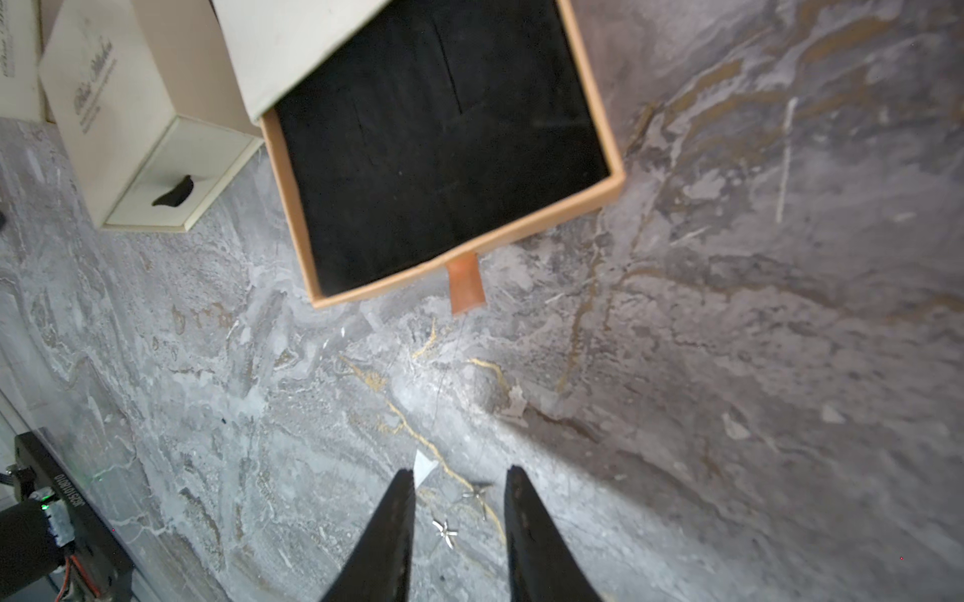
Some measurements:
For alignment with the drawer seen at (x=199, y=149), what lateral step should the arm take, in cm?
=> left by 10.9 cm
In the eye-in-hand camera, how far vertically is the drawer seen at (x=199, y=149) from the gripper's approach line, in cm?
=> up by 7.7 cm
How far in the gripper's pointing direction does the drawer seen at (x=199, y=149) lie beyond the fingertips, in cm?
=> 8.5 cm
